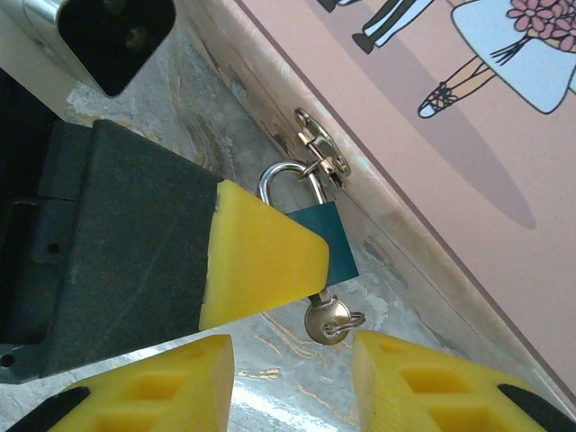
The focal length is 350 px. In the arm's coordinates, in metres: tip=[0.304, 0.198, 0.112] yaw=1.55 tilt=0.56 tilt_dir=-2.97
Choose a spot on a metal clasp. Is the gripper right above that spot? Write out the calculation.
Metal clasp: at (319, 145)
Spot straight below the gripper: (298, 335)
Offset right in the picture ≈ 0.008 m
Offset up in the picture ≈ 0.060 m
Picture right, in the arm's axes = (cos(yaw), sin(yaw)) = (cos(1.55), sin(1.55)) = (0.021, 1.000)
Picture up, in the arm's axes = (-sin(yaw), cos(yaw)) = (-1.000, 0.021)
Move = offset right * picture right + offset up * picture up = 0.008 * (0.021, 1.000) + 0.060 * (-1.000, 0.021) = (-0.060, 0.009) m
Goal = tip + move = (0.304, 0.198) + (-0.060, 0.009) = (0.244, 0.207) m
Length of the move = sqrt((-0.060)^2 + 0.009^2) = 0.061 m
Lined up (within 0.02 m)? 0.061 >= 0.02, so no
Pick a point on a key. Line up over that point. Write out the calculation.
Key: at (326, 319)
Spot straight below the gripper: (298, 335)
Offset right in the picture ≈ 0.009 m
Offset up in the picture ≈ 0.005 m
Picture right, in the arm's axes = (cos(yaw), sin(yaw)) = (cos(1.55), sin(1.55)) = (0.021, 1.000)
Picture up, in the arm's axes = (-sin(yaw), cos(yaw)) = (-1.000, 0.021)
Move = offset right * picture right + offset up * picture up = 0.009 * (0.021, 1.000) + 0.005 * (-1.000, 0.021) = (-0.005, 0.009) m
Goal = tip + move = (0.304, 0.198) + (-0.005, 0.009) = (0.299, 0.207) m
Length of the move = sqrt((-0.005)^2 + 0.009^2) = 0.010 m
Lined up before moving (within 0.02 m)? 0.010 < 0.02, so yes
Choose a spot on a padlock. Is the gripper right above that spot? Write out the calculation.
Padlock: at (335, 241)
Spot straight below the gripper: (298, 335)
Offset right in the picture ≈ 0.012 m
Offset up in the picture ≈ 0.029 m
Picture right, in the arm's axes = (cos(yaw), sin(yaw)) = (cos(1.55), sin(1.55)) = (0.021, 1.000)
Picture up, in the arm's axes = (-sin(yaw), cos(yaw)) = (-1.000, 0.021)
Move = offset right * picture right + offset up * picture up = 0.012 * (0.021, 1.000) + 0.029 * (-1.000, 0.021) = (-0.029, 0.013) m
Goal = tip + move = (0.304, 0.198) + (-0.029, 0.013) = (0.275, 0.211) m
Length of the move = sqrt((-0.029)^2 + 0.013^2) = 0.032 m
Lined up (within 0.02 m)? 0.032 >= 0.02, so no
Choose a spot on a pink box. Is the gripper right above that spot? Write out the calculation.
Pink box: at (468, 180)
Spot straight below the gripper: (298, 335)
Offset right in the picture ≈ 0.051 m
Offset up in the picture ≈ 0.046 m
Picture right, in the arm's axes = (cos(yaw), sin(yaw)) = (cos(1.55), sin(1.55)) = (0.021, 1.000)
Picture up, in the arm's axes = (-sin(yaw), cos(yaw)) = (-1.000, 0.021)
Move = offset right * picture right + offset up * picture up = 0.051 * (0.021, 1.000) + 0.046 * (-1.000, 0.021) = (-0.045, 0.052) m
Goal = tip + move = (0.304, 0.198) + (-0.045, 0.052) = (0.259, 0.250) m
Length of the move = sqrt((-0.045)^2 + 0.052^2) = 0.069 m
Lined up (within 0.02 m)? 0.069 >= 0.02, so no
